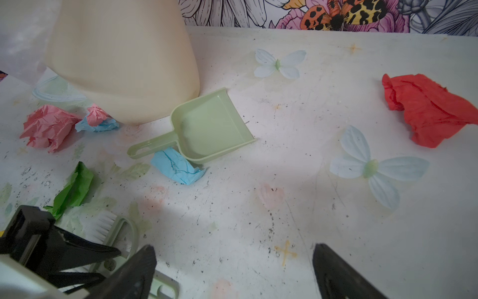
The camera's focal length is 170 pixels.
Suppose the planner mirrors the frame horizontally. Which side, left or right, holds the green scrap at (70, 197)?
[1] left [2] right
2
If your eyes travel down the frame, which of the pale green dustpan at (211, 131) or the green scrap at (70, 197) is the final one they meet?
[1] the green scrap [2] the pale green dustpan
1
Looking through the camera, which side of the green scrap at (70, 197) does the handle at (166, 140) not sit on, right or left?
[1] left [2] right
1
